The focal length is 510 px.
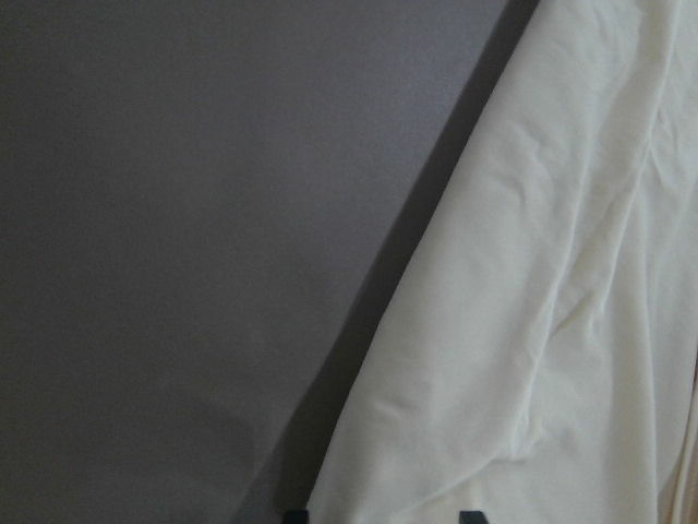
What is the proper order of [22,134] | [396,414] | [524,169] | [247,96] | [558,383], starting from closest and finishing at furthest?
[22,134] → [247,96] → [396,414] → [524,169] → [558,383]

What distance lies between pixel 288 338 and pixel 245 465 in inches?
1.70

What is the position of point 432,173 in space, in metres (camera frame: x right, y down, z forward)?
(0.032, -0.036, 0.198)

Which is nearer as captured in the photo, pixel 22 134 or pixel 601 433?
pixel 22 134

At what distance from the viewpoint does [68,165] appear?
0.139m

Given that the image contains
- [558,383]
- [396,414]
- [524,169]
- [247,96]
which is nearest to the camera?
[247,96]

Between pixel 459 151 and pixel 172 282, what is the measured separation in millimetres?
122

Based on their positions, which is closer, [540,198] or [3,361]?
[3,361]

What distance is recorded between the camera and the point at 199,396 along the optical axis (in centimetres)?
15.8

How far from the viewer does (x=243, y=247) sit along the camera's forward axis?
6.43 inches

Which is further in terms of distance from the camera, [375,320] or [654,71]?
[654,71]

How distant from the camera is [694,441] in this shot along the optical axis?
0.289 meters

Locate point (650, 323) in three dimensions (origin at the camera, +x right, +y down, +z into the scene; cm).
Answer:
(16.0, 3.1, 26.9)

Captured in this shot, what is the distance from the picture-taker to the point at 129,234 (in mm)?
147

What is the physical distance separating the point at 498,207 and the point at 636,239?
9.8 centimetres

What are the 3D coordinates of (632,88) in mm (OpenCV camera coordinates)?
(136, -85, 244)

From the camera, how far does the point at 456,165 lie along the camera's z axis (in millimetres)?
204

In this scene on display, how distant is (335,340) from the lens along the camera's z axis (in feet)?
0.592

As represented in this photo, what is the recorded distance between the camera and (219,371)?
16.1 cm

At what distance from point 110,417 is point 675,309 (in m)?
0.283

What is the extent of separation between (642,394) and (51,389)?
265mm

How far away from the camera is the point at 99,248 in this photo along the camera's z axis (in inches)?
5.65

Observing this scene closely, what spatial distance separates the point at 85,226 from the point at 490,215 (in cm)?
14.6
